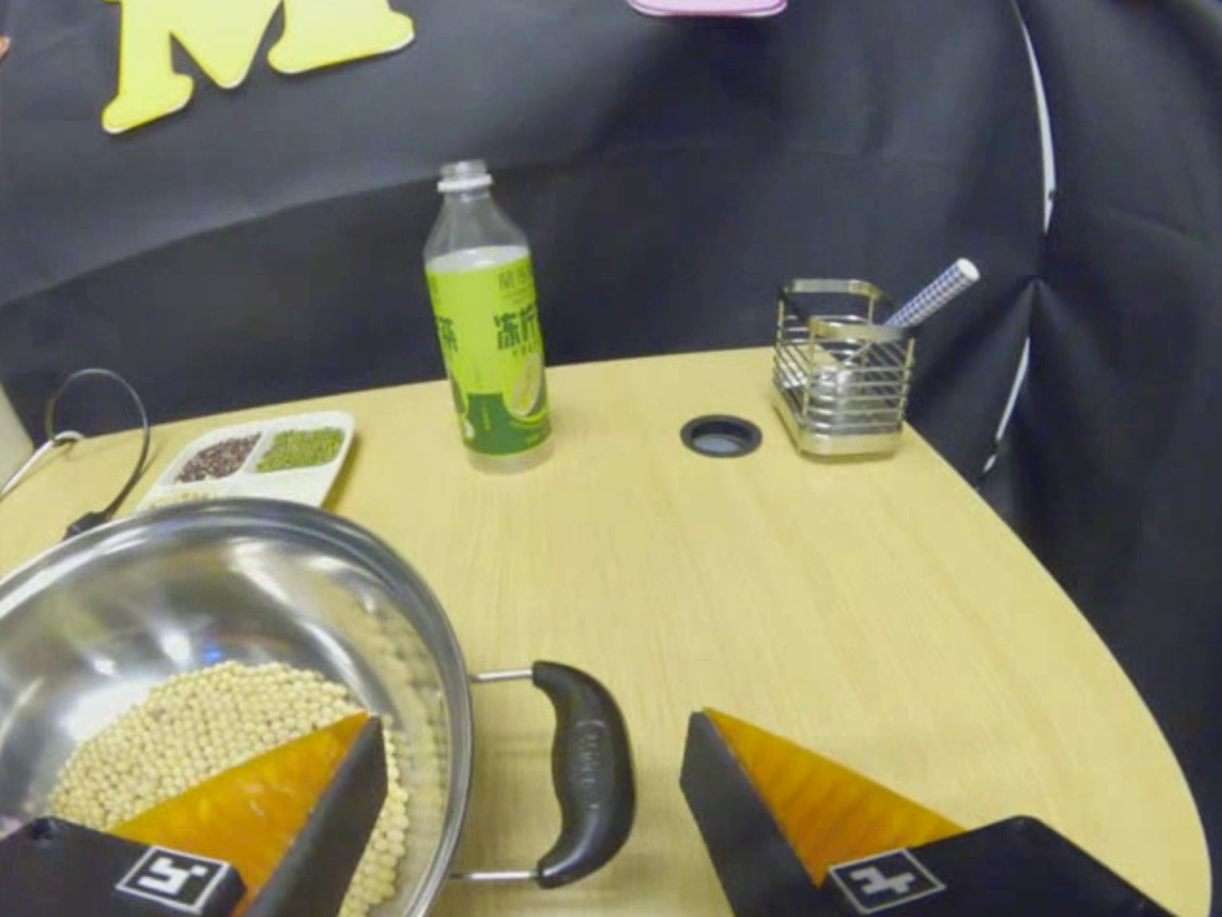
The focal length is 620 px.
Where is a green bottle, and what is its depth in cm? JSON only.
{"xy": [477, 260], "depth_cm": 32.3}
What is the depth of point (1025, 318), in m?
0.590
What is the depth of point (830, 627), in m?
0.252
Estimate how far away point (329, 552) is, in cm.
24.6
